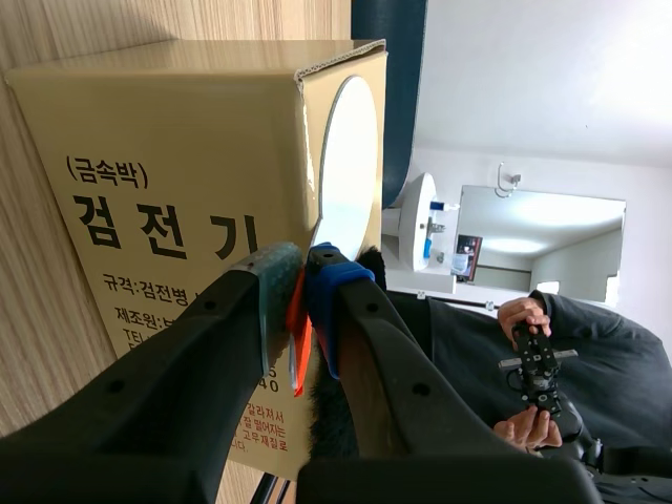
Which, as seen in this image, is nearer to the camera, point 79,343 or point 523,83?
point 79,343

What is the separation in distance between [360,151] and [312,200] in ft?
0.145

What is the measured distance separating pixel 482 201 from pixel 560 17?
125.8 cm

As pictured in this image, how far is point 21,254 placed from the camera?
5.52 inches

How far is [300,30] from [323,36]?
0.060 meters

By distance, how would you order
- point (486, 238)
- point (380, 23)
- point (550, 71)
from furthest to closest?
point (486, 238) → point (550, 71) → point (380, 23)

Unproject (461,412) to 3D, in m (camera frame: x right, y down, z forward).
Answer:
(0.018, 0.025, 0.062)

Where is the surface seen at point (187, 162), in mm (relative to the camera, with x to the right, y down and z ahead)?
(-45, -25, 119)

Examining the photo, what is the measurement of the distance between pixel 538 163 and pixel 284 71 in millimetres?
2617

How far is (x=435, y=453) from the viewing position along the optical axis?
0.054m

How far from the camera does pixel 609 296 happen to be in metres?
2.240

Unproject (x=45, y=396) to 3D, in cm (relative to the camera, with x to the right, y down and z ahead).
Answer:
(-11.4, 5.7, 15.6)

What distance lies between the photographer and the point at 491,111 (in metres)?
2.032

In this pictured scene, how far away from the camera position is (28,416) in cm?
15.1

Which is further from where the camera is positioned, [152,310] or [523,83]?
[523,83]

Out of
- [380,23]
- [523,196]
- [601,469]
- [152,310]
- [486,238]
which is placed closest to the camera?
[152,310]

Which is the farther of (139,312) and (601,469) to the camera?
(601,469)

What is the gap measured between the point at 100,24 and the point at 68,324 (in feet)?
0.388

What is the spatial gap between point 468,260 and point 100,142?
8.425 ft

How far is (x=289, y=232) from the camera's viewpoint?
0.397 feet

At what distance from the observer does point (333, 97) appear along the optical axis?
0.391ft

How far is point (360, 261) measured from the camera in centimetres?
18.0

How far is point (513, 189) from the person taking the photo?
2.418 meters
